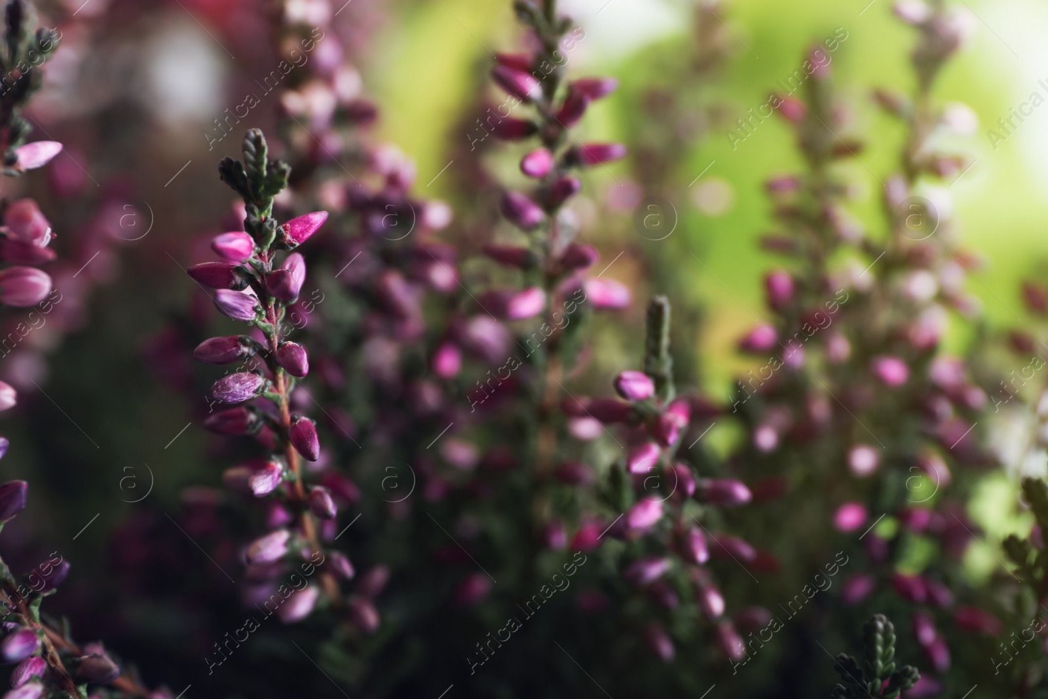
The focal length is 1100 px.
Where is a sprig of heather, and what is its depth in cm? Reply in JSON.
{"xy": [268, 368], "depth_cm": 12.6}
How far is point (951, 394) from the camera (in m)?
0.167
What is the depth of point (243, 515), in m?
0.162
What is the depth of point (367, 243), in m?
0.162
